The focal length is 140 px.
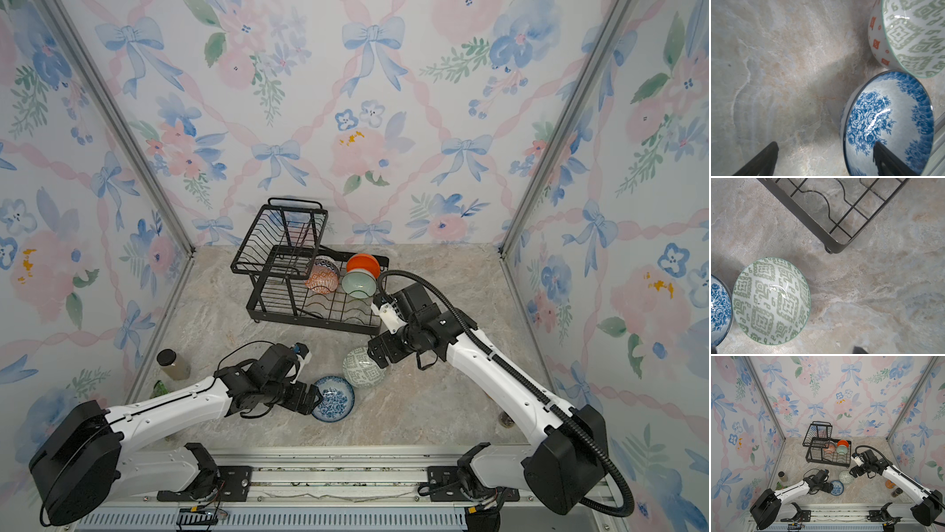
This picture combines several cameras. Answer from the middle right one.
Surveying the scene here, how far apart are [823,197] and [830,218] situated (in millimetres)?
40

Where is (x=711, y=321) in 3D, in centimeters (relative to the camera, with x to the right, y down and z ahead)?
(-21.2, 9.7, 20.9)

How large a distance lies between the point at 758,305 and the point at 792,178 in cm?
23.1

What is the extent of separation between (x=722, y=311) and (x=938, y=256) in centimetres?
37.4

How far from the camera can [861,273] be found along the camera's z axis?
26.8 cm

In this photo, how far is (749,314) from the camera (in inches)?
8.00

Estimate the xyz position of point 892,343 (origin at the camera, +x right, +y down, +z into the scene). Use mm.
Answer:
(98, 116, 262)

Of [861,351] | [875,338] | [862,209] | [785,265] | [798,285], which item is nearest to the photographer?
[861,351]

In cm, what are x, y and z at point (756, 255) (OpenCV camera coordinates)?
(-13.5, -1.9, 24.7)

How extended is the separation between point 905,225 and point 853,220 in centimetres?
8.2

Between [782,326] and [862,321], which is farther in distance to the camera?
[862,321]

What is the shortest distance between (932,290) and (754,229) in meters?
0.315

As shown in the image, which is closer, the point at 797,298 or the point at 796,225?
the point at 797,298

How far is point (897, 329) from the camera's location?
265 millimetres

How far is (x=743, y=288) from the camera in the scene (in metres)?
0.198

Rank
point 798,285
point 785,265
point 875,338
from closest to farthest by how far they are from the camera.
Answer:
point 785,265 → point 798,285 → point 875,338

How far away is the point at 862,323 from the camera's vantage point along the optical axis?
259mm

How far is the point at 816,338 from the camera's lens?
0.246m

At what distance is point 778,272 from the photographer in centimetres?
22.9

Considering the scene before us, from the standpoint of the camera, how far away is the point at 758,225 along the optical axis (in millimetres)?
253

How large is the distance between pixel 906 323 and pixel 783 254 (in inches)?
8.93

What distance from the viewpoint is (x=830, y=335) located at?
0.820 feet

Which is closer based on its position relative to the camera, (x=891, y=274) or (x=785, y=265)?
(x=785, y=265)
